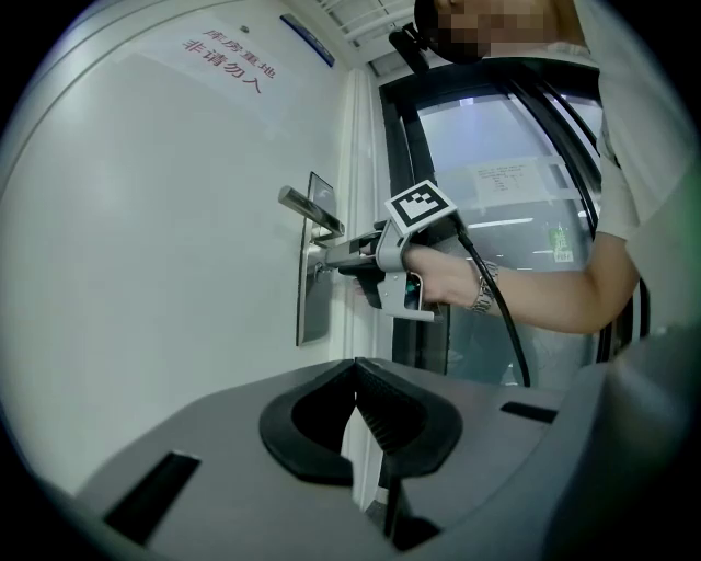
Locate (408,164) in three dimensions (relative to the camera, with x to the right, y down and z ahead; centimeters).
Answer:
(27.1, -54.0, 66.8)

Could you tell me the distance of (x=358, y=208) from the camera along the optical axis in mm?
380

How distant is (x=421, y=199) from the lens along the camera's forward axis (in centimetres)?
16.8

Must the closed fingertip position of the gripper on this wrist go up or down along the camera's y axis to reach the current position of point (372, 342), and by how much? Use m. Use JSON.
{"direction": "down", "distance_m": 0.094}

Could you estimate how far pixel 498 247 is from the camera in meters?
0.502

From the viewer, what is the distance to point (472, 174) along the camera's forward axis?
56.5cm

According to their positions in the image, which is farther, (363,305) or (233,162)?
(363,305)

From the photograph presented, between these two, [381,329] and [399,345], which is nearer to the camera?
[381,329]

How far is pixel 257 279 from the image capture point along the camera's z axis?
0.210 m

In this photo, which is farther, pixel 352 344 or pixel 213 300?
pixel 352 344

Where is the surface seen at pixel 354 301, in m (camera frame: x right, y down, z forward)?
(0.008, 0.048, 0.346)

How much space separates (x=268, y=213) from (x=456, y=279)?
0.266 m

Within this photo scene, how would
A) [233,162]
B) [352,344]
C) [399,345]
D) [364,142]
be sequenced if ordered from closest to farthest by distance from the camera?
[233,162] → [352,344] → [364,142] → [399,345]

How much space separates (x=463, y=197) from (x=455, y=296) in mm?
672

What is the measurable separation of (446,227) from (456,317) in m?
0.540

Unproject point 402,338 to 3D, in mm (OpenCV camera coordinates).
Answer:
(182, 208, 548)

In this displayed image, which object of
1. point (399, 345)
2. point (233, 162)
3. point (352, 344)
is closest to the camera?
point (233, 162)

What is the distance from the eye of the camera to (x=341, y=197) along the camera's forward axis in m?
0.364

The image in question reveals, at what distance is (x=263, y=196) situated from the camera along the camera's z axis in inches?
8.53

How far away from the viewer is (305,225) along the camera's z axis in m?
0.284

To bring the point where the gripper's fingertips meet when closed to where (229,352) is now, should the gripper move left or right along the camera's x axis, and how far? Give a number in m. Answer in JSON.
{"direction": "left", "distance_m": 0.156}

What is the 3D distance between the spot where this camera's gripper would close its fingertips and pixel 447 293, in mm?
120

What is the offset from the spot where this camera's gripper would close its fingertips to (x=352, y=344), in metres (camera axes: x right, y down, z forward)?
(-0.005, 0.084, 0.222)

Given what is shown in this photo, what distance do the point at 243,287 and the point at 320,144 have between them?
0.359 meters

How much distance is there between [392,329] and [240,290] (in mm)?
495

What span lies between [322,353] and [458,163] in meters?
0.933

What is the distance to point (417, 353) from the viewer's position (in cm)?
55.3
